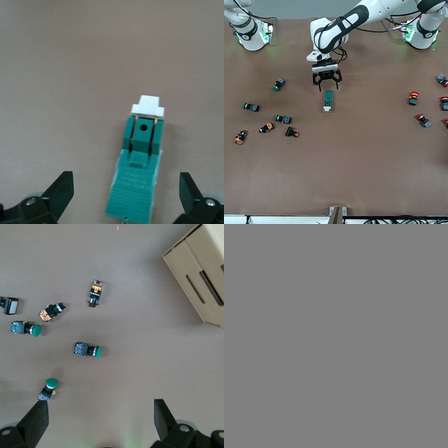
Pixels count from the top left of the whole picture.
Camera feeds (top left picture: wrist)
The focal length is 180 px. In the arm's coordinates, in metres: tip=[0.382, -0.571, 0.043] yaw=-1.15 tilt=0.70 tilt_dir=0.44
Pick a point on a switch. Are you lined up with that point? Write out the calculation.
Switch: at (139, 182)
Where the gripper would land if it went straight down: (128, 187)
Error right in the image ~ 0.012 m
Error up in the image ~ 0.005 m
Image right, in the arm's axes = (cos(yaw), sin(yaw)) = (cos(-1.15), sin(-1.15)) = (0.408, -0.913)
Image up, in the arm's axes = (-sin(yaw), cos(yaw)) = (0.913, 0.408)
Move = error right * image right + error up * image up = 0.012 * (0.408, -0.913) + 0.005 * (0.913, 0.408) = (0.009, -0.009) m
Goal = tip + move = (0.382, -0.571) + (0.009, -0.009) = (0.391, -0.580) m
Length of the move = sqrt(0.009**2 + (-0.009)**2) = 0.013 m
Lined up (within 0.02 m)? 0.013 < 0.02, so yes
